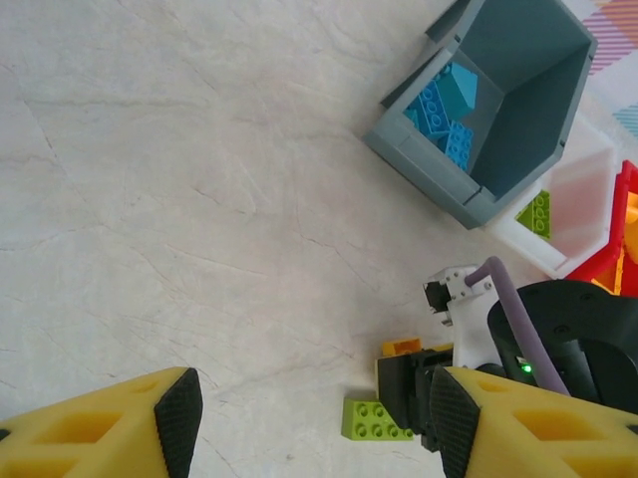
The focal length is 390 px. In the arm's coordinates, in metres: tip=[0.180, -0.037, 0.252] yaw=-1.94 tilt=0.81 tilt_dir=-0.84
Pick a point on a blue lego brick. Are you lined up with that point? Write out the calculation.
Blue lego brick: at (457, 84)
Where the gripper would land if it went straight down: (182, 354)
Offset right in the image ≈ 0.273 m
Offset up in the image ≈ 0.291 m
Image right, in the arm's axes = (cos(yaw), sin(yaw)) = (cos(-1.94), sin(-1.94)) = (-0.361, -0.933)
Image up, in the arm's axes = (-sin(yaw), cos(yaw)) = (0.933, -0.361)
Move = offset right × image right + offset up × image up = 0.273 × (-0.361, -0.933) + 0.291 × (0.933, -0.361) = (0.173, -0.360) m
Target = tip + move = (0.180, -0.037) + (0.173, -0.360) = (0.353, -0.397) m
Length of the move = √(0.173² + (-0.360)²) = 0.399 m
Lined up (within 0.02 m)? 0.399 ≥ 0.02, so no
